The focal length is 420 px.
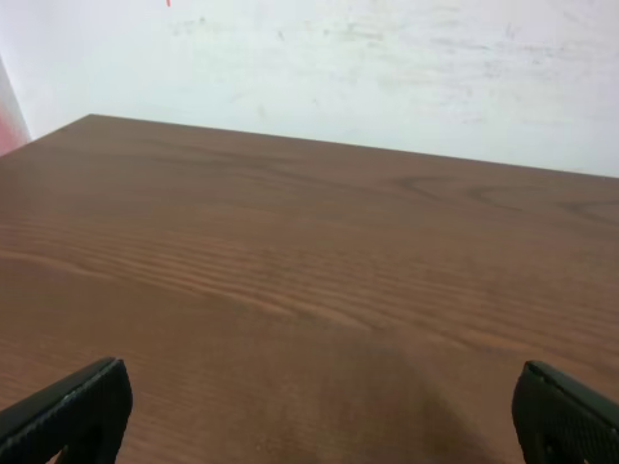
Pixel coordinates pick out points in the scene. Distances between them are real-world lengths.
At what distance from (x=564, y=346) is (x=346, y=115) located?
17.48 inches

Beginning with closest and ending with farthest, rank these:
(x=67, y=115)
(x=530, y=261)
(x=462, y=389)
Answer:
(x=462, y=389) < (x=530, y=261) < (x=67, y=115)

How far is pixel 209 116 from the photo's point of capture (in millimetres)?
710

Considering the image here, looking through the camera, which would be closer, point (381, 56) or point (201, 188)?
point (201, 188)

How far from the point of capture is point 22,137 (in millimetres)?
850

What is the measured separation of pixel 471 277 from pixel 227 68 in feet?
1.621

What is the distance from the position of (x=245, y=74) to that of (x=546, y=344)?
55.3 centimetres

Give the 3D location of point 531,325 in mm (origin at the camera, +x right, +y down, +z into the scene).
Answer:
(177, 74, 326)

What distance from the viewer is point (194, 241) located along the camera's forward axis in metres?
0.418

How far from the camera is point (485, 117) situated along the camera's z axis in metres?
0.582

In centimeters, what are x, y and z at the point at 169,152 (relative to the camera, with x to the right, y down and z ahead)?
(-19.5, -11.1, 59.0)

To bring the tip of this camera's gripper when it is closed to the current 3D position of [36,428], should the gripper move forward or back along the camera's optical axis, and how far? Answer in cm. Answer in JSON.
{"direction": "back", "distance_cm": 2.8}

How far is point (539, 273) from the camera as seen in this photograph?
1.248 feet

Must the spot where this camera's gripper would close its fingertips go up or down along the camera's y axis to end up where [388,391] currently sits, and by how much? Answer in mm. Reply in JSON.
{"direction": "down", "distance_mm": 72}

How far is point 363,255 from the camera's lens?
1.314ft

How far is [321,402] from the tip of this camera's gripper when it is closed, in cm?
19.2

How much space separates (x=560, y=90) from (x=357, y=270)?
392mm

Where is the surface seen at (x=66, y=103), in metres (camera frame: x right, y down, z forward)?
(-0.454, -0.240, 0.786)

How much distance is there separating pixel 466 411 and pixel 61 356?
0.281 m

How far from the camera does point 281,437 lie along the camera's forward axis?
251 mm

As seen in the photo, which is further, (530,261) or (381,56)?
(381,56)

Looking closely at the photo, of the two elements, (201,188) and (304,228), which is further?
(201,188)

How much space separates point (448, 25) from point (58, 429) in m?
0.601

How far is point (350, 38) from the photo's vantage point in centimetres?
58.3

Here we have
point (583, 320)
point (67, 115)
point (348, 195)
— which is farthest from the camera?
point (67, 115)

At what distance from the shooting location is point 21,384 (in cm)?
28.0

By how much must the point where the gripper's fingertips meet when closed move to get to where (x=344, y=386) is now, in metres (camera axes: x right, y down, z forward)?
(0.023, 0.070, 0.186)
